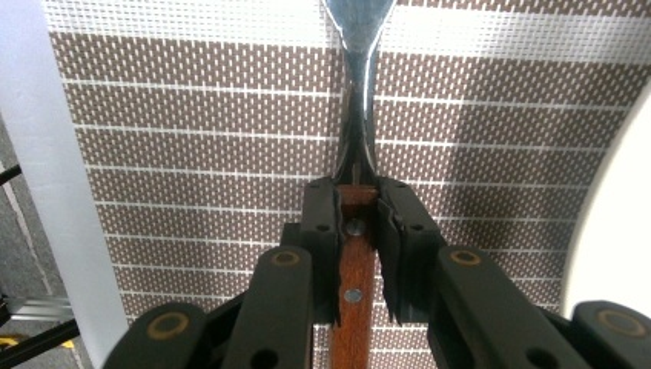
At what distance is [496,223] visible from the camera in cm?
11.2

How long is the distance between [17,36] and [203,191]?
0.200 feet

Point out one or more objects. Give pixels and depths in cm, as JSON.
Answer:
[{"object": "fork", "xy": [356, 122], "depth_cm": 8.5}]

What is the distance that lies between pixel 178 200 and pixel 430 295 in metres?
0.08

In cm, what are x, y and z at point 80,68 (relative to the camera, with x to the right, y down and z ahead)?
(-6.6, -3.1, 9.0)

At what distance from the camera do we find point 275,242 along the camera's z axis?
0.379 feet

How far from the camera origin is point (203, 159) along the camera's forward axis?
0.334 feet

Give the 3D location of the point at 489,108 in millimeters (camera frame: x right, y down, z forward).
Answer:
(47, -22, 95)

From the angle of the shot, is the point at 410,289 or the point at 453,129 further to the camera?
the point at 453,129

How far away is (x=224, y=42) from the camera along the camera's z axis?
0.09 metres

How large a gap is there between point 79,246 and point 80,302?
0.03m

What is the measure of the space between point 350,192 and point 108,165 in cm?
7.6

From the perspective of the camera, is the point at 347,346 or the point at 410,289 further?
the point at 347,346

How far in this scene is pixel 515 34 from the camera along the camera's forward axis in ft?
0.28

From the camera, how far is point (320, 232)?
0.07 m

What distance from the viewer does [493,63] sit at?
9.0 centimetres

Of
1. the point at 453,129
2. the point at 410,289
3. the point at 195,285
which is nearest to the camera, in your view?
the point at 410,289

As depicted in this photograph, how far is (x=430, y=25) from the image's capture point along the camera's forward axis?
0.09 meters
